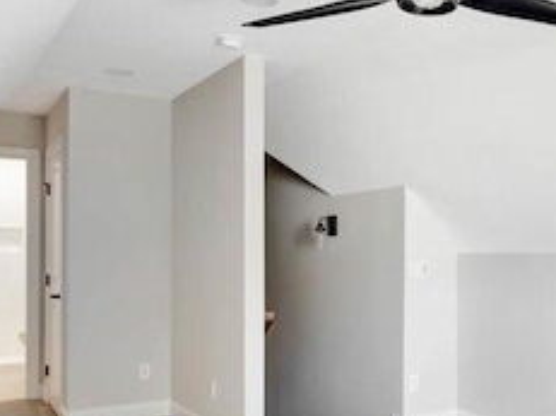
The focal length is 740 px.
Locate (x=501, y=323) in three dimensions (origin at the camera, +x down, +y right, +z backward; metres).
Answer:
(0.73, 1.41, -4.44)

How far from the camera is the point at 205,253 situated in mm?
5001

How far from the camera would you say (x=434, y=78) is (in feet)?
12.0

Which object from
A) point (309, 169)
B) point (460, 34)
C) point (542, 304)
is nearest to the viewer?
point (460, 34)

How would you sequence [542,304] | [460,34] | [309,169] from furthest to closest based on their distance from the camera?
[309,169]
[542,304]
[460,34]

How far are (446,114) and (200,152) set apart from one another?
75.6 inches

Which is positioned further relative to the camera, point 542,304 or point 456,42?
point 542,304

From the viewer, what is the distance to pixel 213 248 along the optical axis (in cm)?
488

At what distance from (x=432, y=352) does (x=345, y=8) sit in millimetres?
2958

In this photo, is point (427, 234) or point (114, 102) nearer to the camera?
point (427, 234)

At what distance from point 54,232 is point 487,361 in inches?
137

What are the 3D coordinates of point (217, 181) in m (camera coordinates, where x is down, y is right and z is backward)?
(-0.16, -0.34, -4.81)

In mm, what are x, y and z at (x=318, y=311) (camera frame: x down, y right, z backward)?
(815, 342, -5807)

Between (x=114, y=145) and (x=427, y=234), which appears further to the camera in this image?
(x=114, y=145)

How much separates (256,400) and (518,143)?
2083mm

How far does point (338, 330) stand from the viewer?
550cm

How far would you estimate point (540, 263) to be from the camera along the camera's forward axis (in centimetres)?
417

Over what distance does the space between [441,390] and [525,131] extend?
6.86 ft

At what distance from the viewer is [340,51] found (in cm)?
408

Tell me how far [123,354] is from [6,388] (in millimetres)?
2246

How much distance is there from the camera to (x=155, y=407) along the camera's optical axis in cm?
555

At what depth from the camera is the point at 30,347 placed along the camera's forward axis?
21.4 ft

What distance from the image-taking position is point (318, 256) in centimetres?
582
